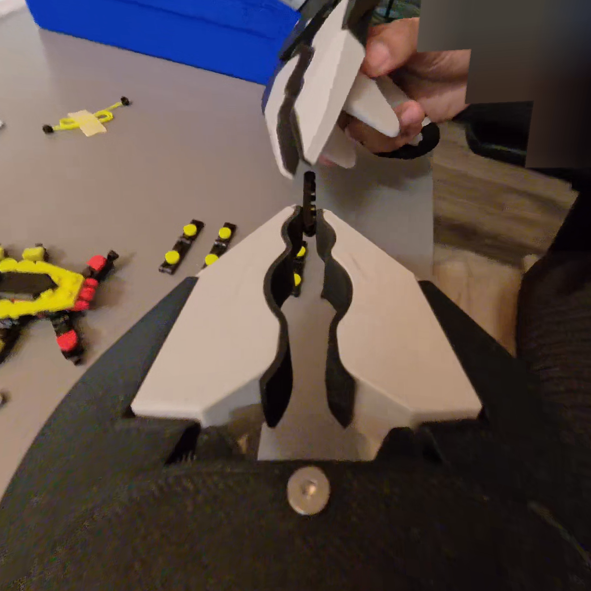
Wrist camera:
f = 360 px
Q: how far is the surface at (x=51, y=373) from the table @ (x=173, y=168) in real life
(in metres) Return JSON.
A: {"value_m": 0.163}
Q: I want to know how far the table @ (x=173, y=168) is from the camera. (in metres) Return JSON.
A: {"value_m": 0.275}
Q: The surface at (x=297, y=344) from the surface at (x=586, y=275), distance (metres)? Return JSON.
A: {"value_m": 0.188}
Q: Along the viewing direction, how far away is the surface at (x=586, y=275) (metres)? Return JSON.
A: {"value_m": 0.219}
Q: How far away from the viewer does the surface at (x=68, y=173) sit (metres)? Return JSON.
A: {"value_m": 0.255}
